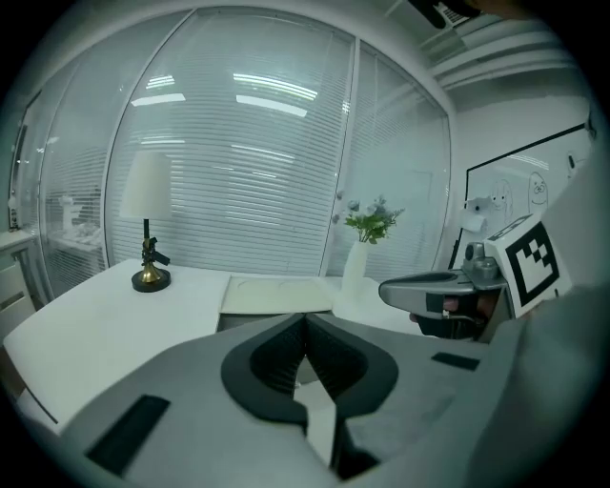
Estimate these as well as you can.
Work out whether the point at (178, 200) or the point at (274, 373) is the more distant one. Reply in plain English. The point at (178, 200) is the farther one.
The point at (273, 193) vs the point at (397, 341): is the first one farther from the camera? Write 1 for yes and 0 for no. 1
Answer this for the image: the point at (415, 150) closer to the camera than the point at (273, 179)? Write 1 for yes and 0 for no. 0
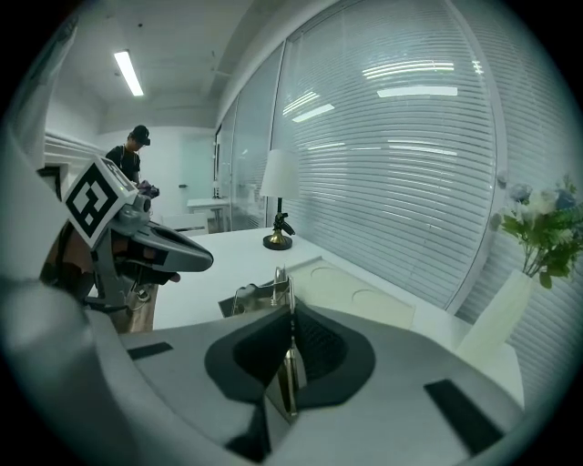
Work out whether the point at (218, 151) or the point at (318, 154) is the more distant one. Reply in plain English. The point at (218, 151) is the farther one.
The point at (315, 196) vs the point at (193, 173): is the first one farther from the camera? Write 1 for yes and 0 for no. 0
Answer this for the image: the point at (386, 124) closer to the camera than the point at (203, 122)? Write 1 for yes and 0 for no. 1
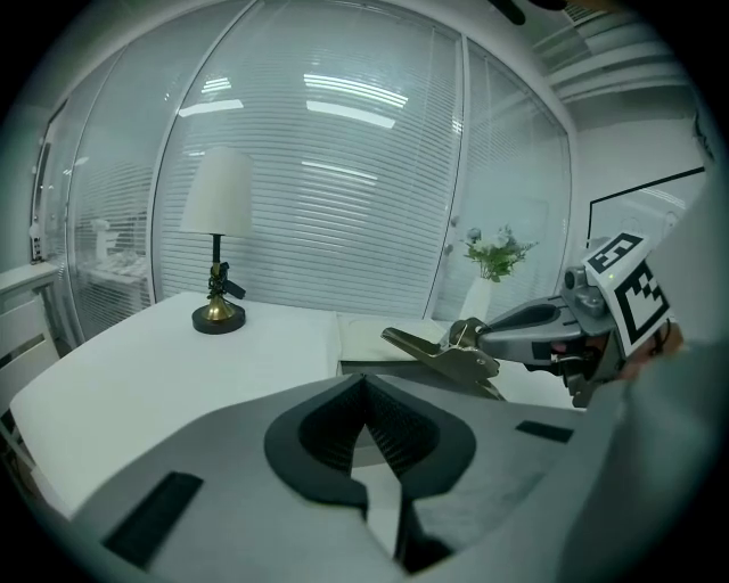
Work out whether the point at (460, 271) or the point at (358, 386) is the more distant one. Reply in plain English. The point at (460, 271) is the farther one.
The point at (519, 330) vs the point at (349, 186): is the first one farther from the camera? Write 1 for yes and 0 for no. 0
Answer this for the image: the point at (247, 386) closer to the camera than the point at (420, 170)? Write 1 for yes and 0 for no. 1
